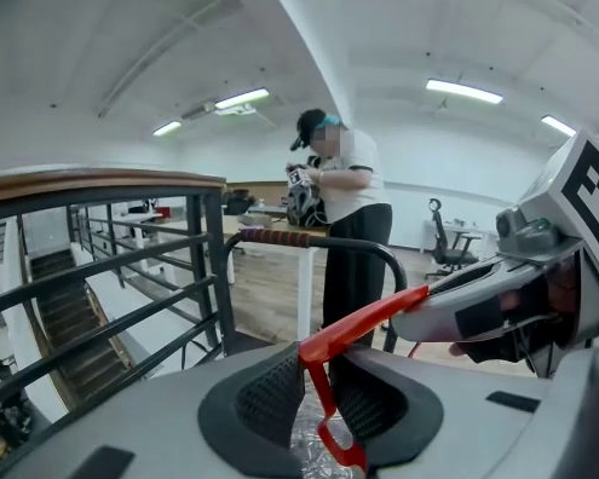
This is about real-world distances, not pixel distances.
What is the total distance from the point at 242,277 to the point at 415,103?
171.16 inches

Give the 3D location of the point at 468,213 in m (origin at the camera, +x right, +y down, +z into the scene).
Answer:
(3.649, -0.626, 3.081)

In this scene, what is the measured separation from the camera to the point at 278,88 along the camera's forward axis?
316.4cm

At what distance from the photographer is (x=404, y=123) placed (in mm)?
3233

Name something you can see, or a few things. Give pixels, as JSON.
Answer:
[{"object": "staircase", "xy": [74, 334]}, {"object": "red handle", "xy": [338, 336]}]

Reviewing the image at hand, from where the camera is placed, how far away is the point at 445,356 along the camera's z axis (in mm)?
888

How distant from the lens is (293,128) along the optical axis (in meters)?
4.154

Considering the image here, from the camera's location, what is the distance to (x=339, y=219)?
971 millimetres

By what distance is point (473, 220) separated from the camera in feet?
10.046

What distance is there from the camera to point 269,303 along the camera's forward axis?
1.650m

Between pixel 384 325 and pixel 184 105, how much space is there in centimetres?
584.7

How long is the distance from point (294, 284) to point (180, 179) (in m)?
1.699

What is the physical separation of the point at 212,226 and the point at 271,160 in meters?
4.300

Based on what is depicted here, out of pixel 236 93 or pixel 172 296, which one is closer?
pixel 172 296

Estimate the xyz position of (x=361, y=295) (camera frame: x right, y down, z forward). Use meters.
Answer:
(0.344, 0.315, 0.965)

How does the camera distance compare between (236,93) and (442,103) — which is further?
(236,93)

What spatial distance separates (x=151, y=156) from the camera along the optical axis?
4591mm

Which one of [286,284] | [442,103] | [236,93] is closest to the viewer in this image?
[286,284]
